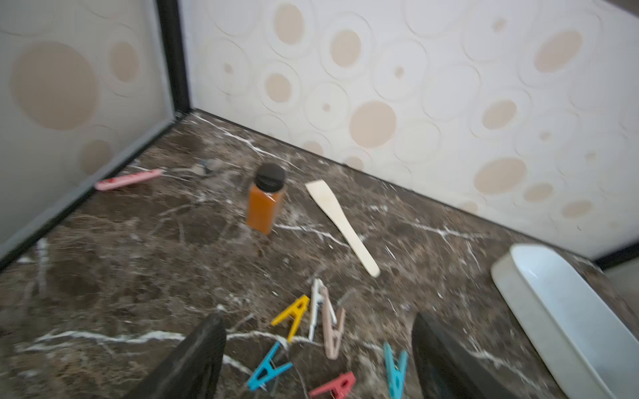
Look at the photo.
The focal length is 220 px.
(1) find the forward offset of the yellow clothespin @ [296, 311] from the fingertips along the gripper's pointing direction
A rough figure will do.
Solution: 14 centimeters
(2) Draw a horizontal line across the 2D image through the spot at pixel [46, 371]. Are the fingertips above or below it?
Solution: above
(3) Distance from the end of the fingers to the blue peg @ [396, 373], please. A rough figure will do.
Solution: 27 centimeters
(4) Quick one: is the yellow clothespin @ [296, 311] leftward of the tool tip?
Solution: yep
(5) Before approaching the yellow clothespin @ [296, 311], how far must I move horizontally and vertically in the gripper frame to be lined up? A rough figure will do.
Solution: left: 3 centimeters, then down: 17 centimeters
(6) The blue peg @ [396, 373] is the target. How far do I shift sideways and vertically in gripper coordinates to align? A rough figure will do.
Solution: right: 10 centimeters, then down: 23 centimeters
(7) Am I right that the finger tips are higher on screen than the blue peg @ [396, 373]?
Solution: yep
